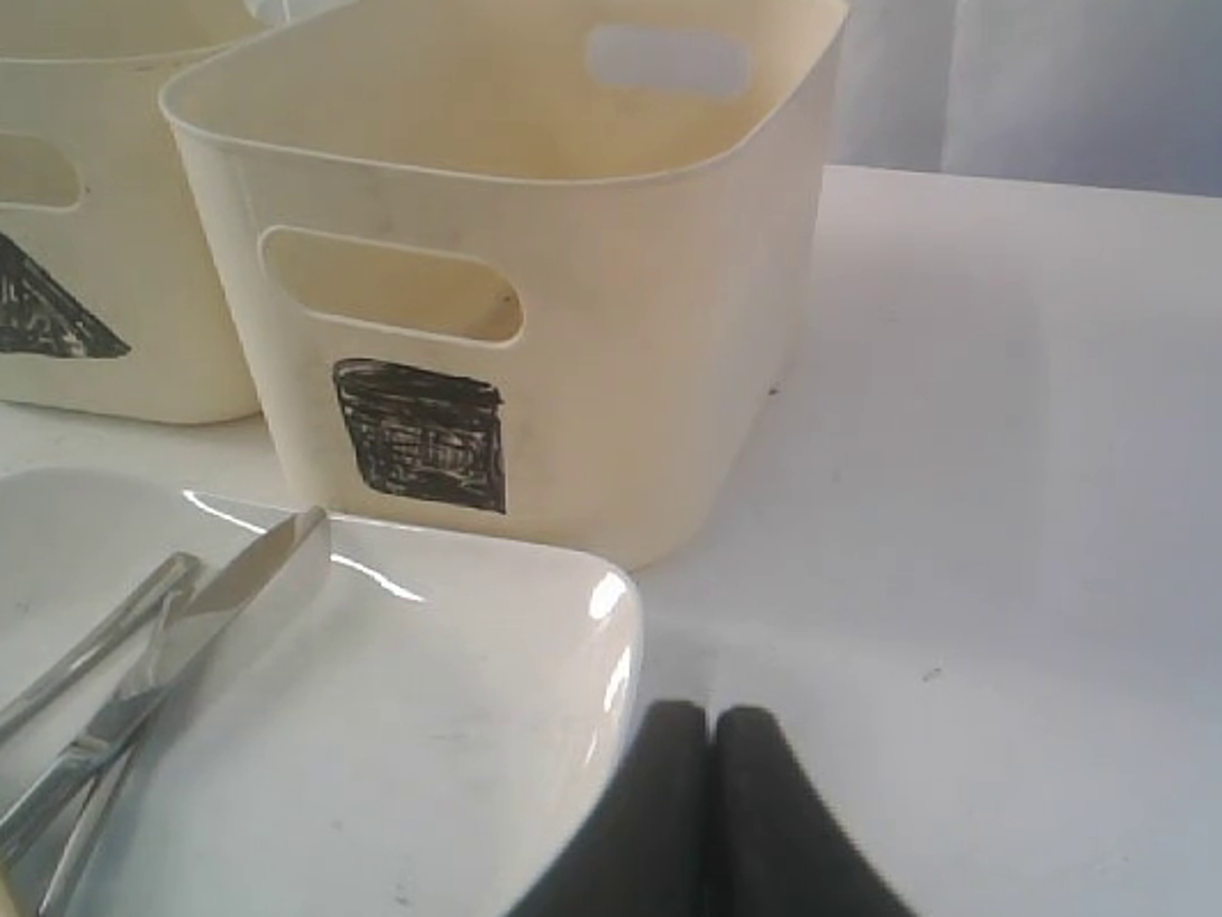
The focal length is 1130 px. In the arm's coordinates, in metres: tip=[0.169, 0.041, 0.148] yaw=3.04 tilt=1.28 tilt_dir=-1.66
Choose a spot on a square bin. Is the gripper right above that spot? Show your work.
Square bin: at (598, 318)
Going straight down, the gripper lands: below the image
Error right in the image ~ -0.030 m
Error up in the image ~ 0.201 m
Image right, in the arm's axes = (cos(yaw), sin(yaw)) = (cos(3.04), sin(3.04)) = (-0.995, 0.101)
Image up, in the arm's axes = (-sin(yaw), cos(yaw)) = (-0.101, -0.995)
Move = error right * image right + error up * image up = -0.030 * (-0.995, 0.101) + 0.201 * (-0.101, -0.995) = (0.010, -0.203) m
Target = tip + move = (0.169, 0.041) + (0.010, -0.203) = (0.179, -0.162) m
Distance to move = sqrt(0.010**2 + (-0.203)**2) = 0.203 m
Lined up (within 0.02 m)? 0.203 >= 0.02, so no
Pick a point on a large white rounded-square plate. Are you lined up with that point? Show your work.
Large white rounded-square plate: at (393, 754)
Going straight down, the gripper lands: below the image
Error right in the image ~ -0.090 m
Error up in the image ~ 0.132 m
Image right, in the arm's axes = (cos(yaw), sin(yaw)) = (cos(3.04), sin(3.04)) = (-0.995, 0.101)
Image up, in the arm's axes = (-sin(yaw), cos(yaw)) = (-0.101, -0.995)
Move = error right * image right + error up * image up = -0.090 * (-0.995, 0.101) + 0.132 * (-0.101, -0.995) = (0.076, -0.140) m
Target = tip + move = (0.169, 0.041) + (0.076, -0.140) = (0.245, -0.099) m
Distance to move = sqrt(0.076**2 + (-0.140)**2) = 0.159 m
Lined up (within 0.02 m)? 0.159 >= 0.02, so no
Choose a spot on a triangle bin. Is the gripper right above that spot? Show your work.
Triangle bin: at (118, 226)
Going straight down, the gripper lands: below the image
Error right in the image ~ -0.195 m
Error up in the image ~ 0.279 m
Image right, in the arm's axes = (cos(yaw), sin(yaw)) = (cos(3.04), sin(3.04)) = (-0.995, 0.101)
Image up, in the arm's axes = (-sin(yaw), cos(yaw)) = (-0.101, -0.995)
Move = error right * image right + error up * image up = -0.195 * (-0.995, 0.101) + 0.279 * (-0.101, -0.995) = (0.166, -0.297) m
Target = tip + move = (0.169, 0.041) + (0.166, -0.297) = (0.335, -0.256) m
Distance to move = sqrt(0.166**2 + (-0.297)**2) = 0.340 m
Lined up (within 0.02 m)? 0.340 >= 0.02, so no
